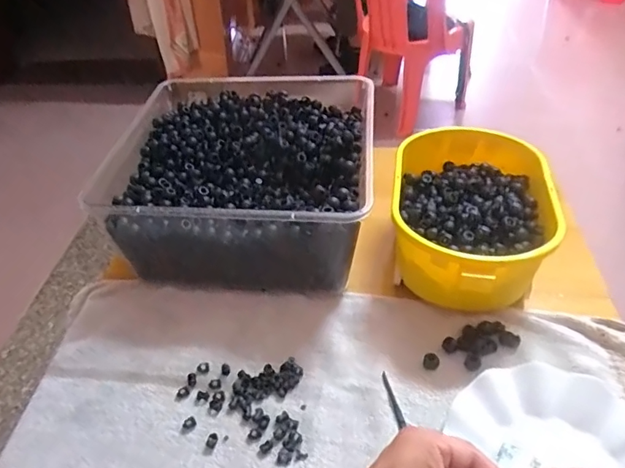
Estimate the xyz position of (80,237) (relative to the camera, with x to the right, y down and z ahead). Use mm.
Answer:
(-675, 12, 1372)

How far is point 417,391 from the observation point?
477 millimetres

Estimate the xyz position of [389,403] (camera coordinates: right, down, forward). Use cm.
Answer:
(7.1, 16.0, 46.7)

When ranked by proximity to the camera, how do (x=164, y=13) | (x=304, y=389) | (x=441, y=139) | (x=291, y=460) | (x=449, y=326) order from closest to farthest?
(x=291, y=460) < (x=304, y=389) < (x=449, y=326) < (x=441, y=139) < (x=164, y=13)

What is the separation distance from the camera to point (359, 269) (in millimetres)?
744

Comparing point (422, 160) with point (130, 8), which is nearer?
point (422, 160)

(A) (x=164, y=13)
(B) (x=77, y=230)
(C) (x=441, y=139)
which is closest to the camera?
(C) (x=441, y=139)

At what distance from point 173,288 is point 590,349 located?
457 mm

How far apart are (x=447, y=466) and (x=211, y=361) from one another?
10.23 inches

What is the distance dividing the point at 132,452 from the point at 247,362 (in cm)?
13.5

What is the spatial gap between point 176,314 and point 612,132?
5.957 ft

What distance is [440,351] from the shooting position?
1.664 ft

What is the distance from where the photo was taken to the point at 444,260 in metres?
0.484

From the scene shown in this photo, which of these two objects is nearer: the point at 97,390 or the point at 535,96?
the point at 97,390

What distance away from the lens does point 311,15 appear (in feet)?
7.113

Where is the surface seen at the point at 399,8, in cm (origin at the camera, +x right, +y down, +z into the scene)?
(27.1, -71.1, 156.2)

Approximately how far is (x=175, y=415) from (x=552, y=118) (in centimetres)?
196.7

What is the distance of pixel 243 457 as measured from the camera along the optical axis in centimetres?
43.1

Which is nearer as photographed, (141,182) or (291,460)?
(291,460)

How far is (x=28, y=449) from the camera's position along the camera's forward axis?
0.435m

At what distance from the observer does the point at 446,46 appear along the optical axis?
64.08 inches

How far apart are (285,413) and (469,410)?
0.167 meters

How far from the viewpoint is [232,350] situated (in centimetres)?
52.5
